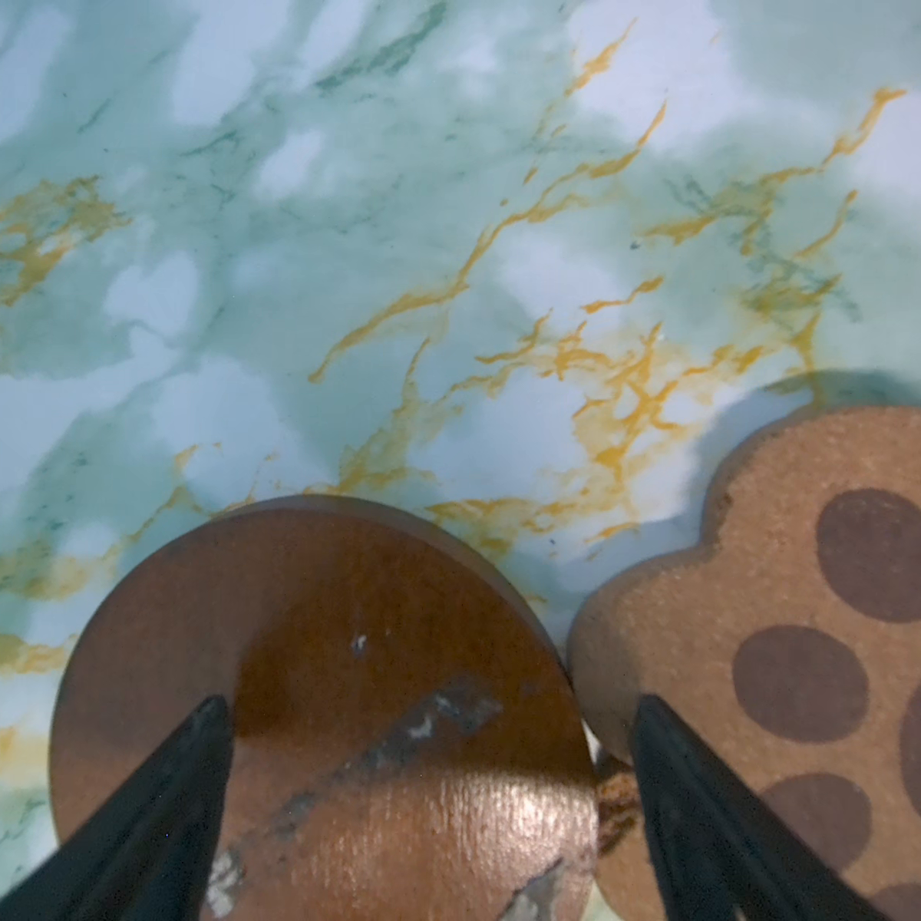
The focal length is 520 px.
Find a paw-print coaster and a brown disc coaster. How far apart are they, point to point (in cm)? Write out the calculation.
Paw-print coaster: pixel (854, 637), depth: about 9.4 cm
Brown disc coaster: pixel (361, 621), depth: about 9.7 cm
Difference across the image: about 9.0 cm
Depth difference = 9.7 - 9.4 = 0.3 cm
Distance = sqrt(difference across the image^2 + depth difference^2) = sqrt(9.0^2 + 0.3^2) = 9.0 cm
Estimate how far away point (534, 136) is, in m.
0.097
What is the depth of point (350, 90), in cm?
10.0
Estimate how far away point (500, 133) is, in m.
0.098
